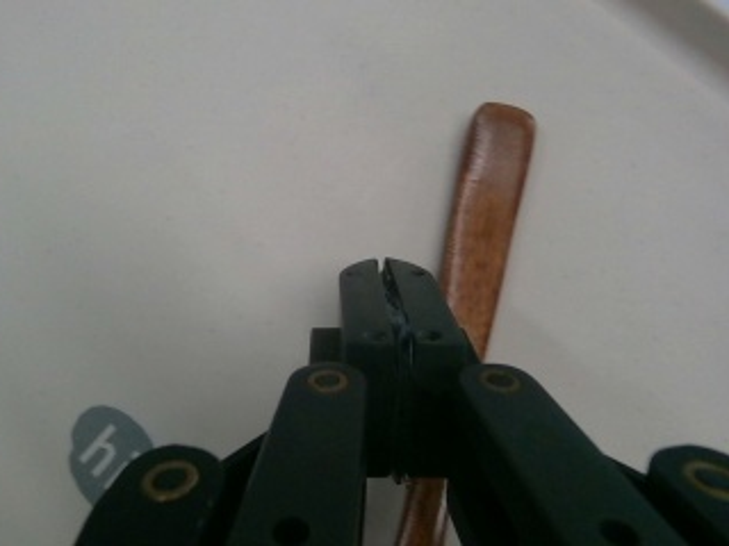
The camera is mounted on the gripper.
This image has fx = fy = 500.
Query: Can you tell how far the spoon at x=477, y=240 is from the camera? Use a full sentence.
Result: The camera is separated from the spoon at x=477, y=240 by 121 mm.
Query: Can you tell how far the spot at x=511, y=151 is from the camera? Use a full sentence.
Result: The camera is separated from the spot at x=511, y=151 by 125 mm.
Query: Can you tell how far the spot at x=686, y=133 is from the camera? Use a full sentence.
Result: The camera is separated from the spot at x=686, y=133 by 130 mm.
